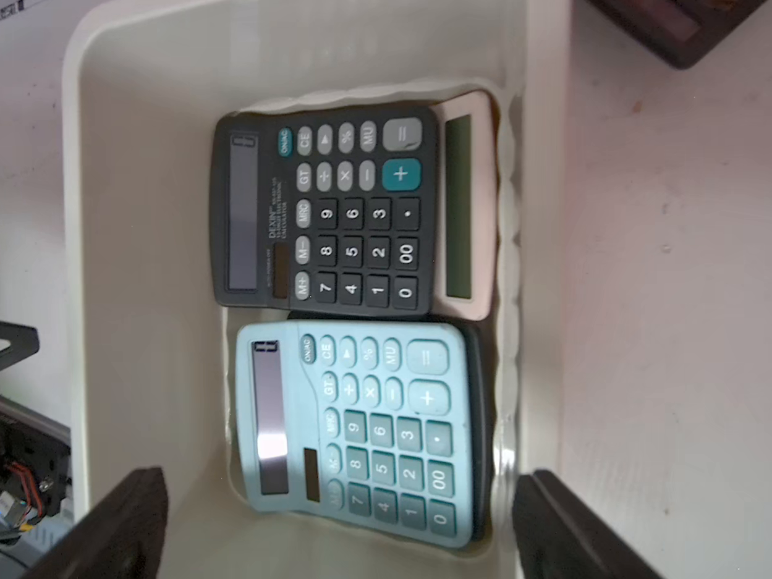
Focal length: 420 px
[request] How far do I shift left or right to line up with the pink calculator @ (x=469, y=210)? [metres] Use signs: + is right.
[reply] +0.068
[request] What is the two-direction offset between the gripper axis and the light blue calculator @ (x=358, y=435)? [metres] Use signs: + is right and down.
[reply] (+0.005, +0.116)
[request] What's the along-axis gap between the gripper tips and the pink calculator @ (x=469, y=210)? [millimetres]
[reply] 164
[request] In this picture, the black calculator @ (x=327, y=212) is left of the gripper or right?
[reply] left
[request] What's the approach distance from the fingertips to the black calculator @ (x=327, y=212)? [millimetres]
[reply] 181
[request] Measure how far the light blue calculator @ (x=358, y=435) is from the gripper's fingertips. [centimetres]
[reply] 16.8
